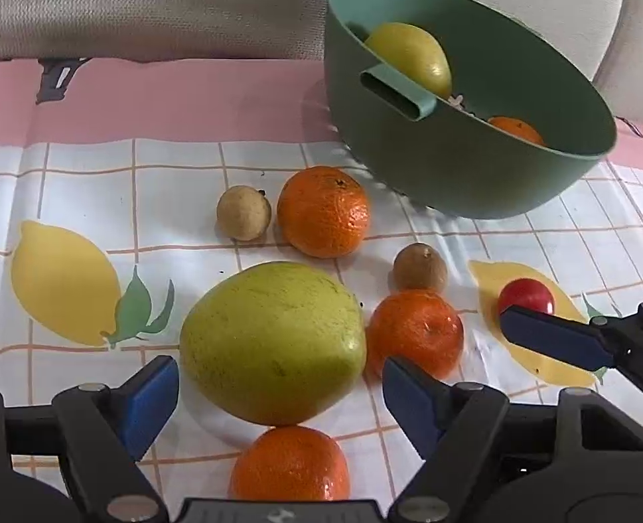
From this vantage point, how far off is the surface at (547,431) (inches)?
3.5 inches or so.
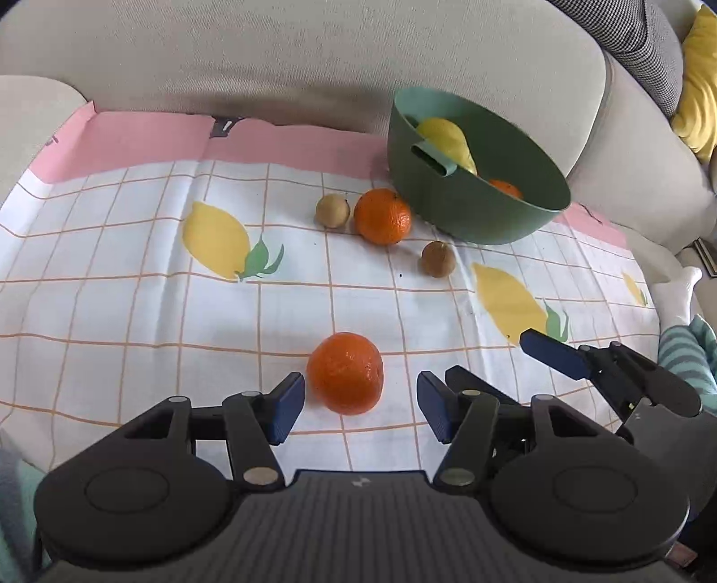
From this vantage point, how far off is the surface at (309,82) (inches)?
12.4 inches or so.
